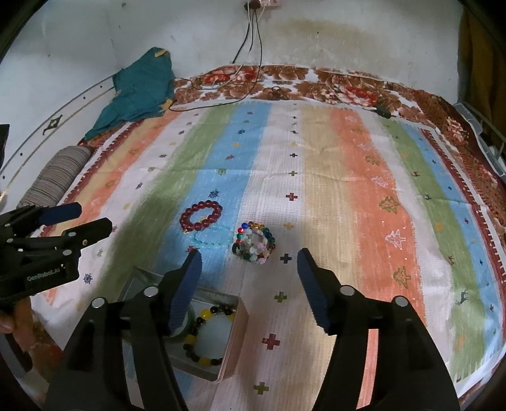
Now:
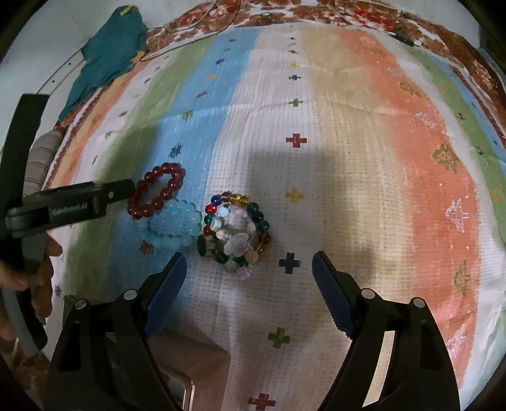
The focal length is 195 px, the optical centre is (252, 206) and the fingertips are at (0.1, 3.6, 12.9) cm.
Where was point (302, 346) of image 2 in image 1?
[294, 300]
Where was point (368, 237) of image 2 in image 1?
[329, 248]
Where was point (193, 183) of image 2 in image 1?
[228, 215]
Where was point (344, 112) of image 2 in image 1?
[321, 181]
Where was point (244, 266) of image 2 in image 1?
[261, 257]
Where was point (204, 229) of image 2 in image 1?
[236, 241]
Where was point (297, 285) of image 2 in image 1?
[290, 269]
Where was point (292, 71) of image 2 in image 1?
[292, 150]
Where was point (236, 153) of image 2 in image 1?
[256, 201]
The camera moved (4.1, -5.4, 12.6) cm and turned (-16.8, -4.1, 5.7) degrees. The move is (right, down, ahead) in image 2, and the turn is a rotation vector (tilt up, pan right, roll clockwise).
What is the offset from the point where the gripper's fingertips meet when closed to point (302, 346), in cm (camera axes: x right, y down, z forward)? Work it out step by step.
Match in image 1: (294, 300)
Lens distortion: too large to triangulate
Depth ≈ 11.0 cm
Right of the camera ≈ 3.6 cm
Down from the camera ≈ 10.1 cm
From the fingertips = (right, down, depth) - fingertips = (3.6, 10.1, 11.0) - (0.1, 3.6, 12.9) = (3.5, 6.5, -1.9) cm
Between the fingers? no
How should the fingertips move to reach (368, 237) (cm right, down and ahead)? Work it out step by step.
Match in image 1: (329, 248)
Lens distortion: noticeable, but triangulation still works here
Corrected for the turn = (329, 248) rotated by (16.8, 4.1, -5.7) degrees = (345, 182)
Disparity in y = 182 - 237 = -55 px
Pixels from centre = 182 - 206 = -24 px
Depth = (focal length · move down - pixels from centre · move ahead) / disparity = (195 · (-5.4) - (-24) · 12.6) / (-55) = (-1053 - (-302.4)) / (-55) = -750.6 / (-55) = 13.6 cm
Right of the camera ≈ 9.4 cm
Down from the camera ≈ 2.5 cm
From the fingertips = (right, down, depth) - fingertips = (9.4, 2.5, 13.6) - (0.1, 3.6, 12.9) = (9.3, -1.1, 0.7) cm
Between the fingers? no
